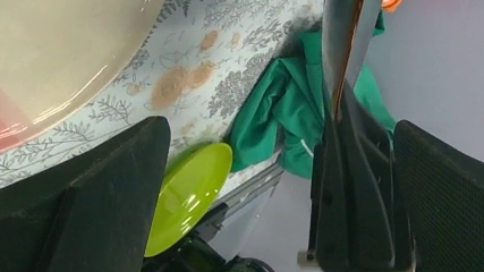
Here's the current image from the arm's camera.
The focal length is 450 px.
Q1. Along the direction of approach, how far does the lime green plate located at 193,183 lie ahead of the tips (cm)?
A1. 15.1 centimetres

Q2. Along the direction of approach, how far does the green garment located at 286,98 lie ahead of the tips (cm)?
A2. 24.4 centimetres

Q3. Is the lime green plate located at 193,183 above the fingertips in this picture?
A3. no

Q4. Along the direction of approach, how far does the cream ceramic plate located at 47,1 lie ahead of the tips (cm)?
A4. 9.8 centimetres

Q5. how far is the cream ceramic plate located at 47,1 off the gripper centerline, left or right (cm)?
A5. left by 12.5 centimetres

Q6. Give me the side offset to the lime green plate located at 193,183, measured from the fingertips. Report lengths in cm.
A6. left by 10.3 centimetres

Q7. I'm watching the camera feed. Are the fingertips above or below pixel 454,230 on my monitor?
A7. above

